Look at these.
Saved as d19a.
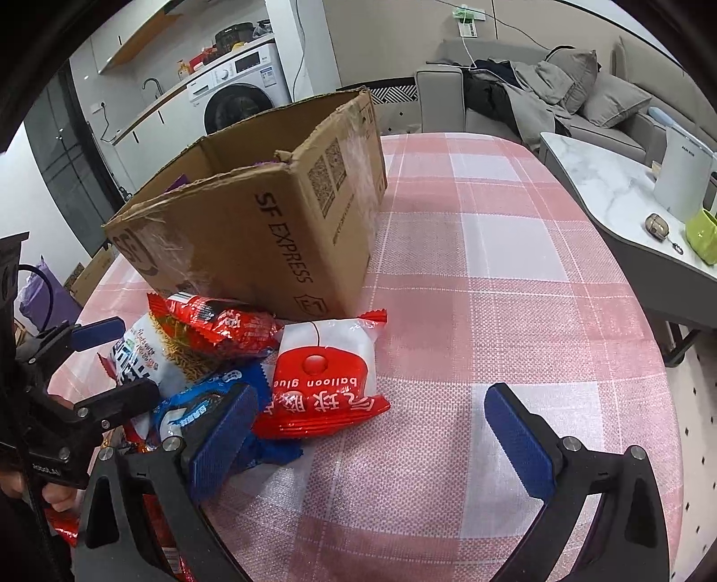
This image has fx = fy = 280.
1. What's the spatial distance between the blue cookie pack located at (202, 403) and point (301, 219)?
approx. 4.3 inches
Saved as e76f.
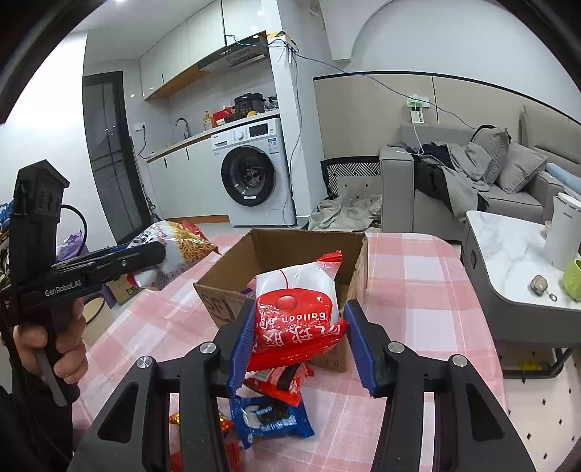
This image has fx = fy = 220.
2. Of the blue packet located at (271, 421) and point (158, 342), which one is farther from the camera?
point (158, 342)
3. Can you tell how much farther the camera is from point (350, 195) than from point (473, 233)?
approx. 61.7 inches
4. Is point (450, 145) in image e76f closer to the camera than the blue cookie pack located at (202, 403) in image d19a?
no
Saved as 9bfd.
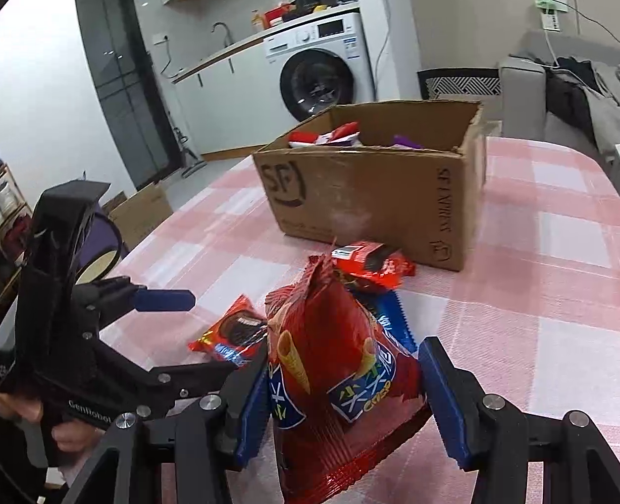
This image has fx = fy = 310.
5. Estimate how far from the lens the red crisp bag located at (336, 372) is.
approx. 3.3 inches
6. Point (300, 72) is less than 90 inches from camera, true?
yes
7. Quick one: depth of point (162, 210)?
approx. 63.6 inches
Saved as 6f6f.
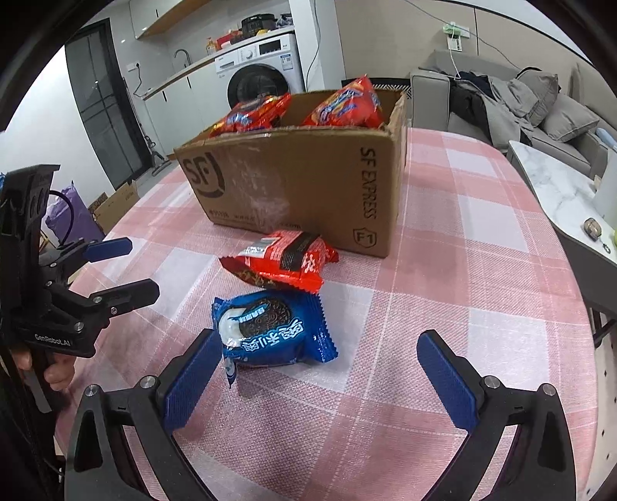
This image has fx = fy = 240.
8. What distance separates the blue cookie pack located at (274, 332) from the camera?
approx. 5.4 inches
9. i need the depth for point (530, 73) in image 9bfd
approx. 33.3 inches
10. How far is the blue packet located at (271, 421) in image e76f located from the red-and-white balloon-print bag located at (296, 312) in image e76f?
approx. 6.6 inches
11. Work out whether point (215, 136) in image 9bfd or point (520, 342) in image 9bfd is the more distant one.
point (215, 136) in image 9bfd
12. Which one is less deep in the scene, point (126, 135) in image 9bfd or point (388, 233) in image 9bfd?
point (388, 233) in image 9bfd
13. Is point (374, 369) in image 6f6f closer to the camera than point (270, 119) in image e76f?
yes
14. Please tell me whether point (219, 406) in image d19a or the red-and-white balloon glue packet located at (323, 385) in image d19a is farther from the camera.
the red-and-white balloon glue packet located at (323, 385) in image d19a
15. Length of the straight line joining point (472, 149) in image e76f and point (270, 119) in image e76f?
approx. 61.5 inches
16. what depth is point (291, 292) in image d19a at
approx. 6.1 inches
